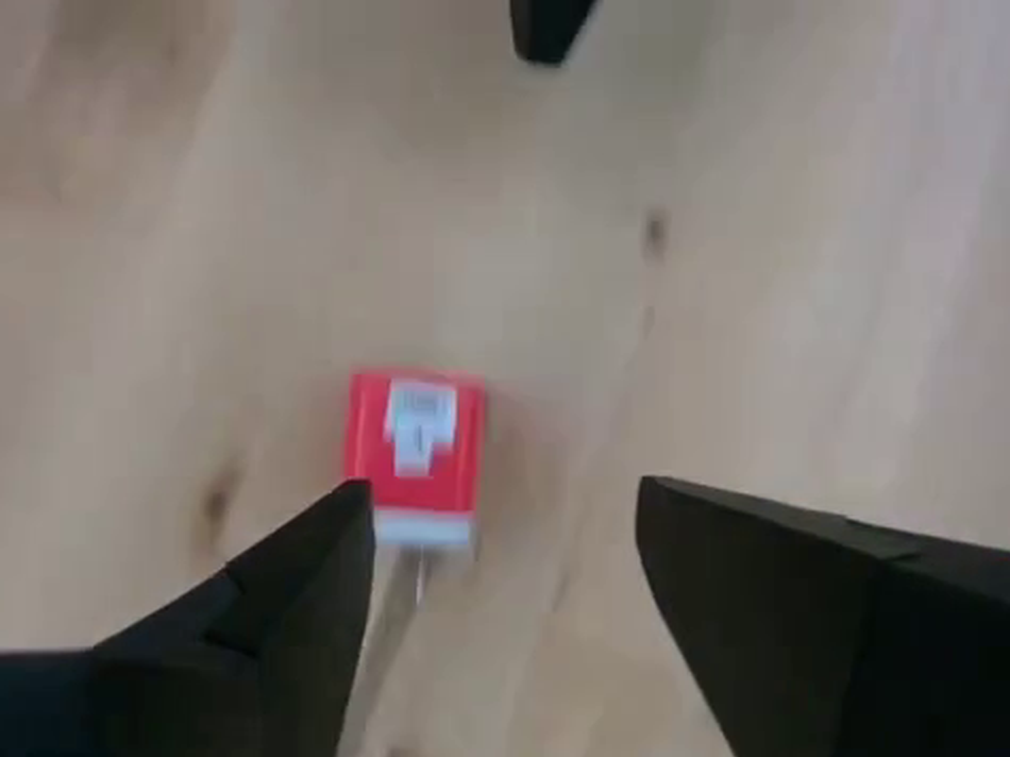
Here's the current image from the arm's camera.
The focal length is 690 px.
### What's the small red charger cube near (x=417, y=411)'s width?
2.9cm

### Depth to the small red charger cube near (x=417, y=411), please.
15.4cm

